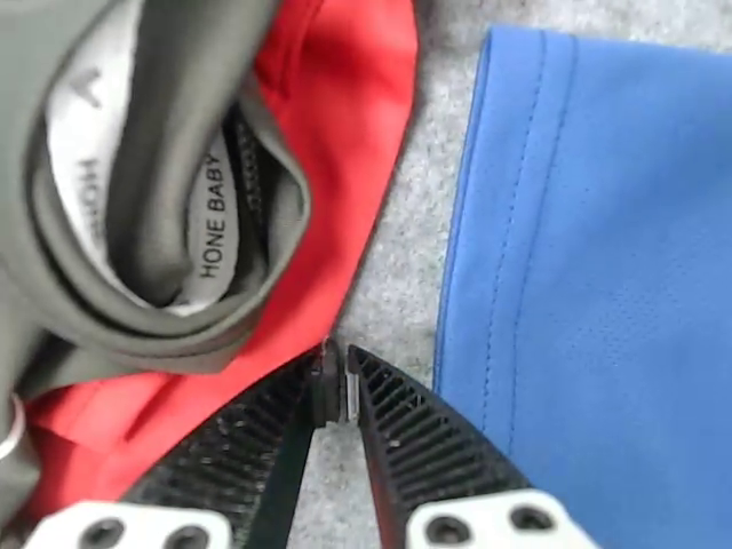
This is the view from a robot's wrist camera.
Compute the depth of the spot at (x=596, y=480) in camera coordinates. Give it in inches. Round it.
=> Around 5 inches
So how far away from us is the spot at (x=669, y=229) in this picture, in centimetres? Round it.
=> Around 12 centimetres
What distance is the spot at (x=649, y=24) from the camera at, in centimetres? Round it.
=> Around 12 centimetres
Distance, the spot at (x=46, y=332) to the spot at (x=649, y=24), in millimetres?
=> Around 144 millimetres
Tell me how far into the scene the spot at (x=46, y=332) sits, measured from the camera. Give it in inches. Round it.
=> Around 4 inches
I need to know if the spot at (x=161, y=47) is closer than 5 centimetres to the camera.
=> No
